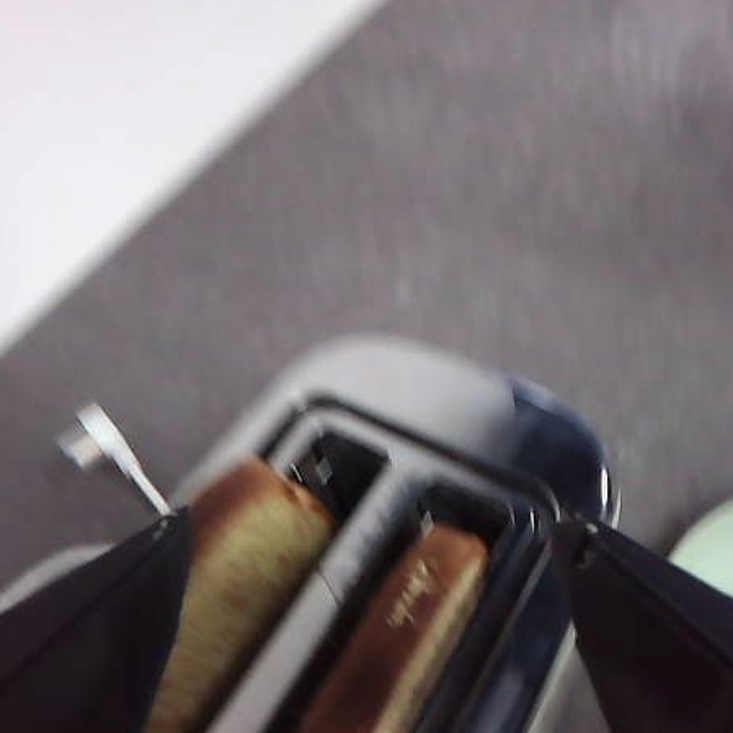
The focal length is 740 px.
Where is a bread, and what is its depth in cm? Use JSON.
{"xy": [363, 714], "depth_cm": 22.7}
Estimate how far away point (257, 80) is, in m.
0.775
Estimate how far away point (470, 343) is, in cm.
55.6
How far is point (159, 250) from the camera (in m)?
0.676
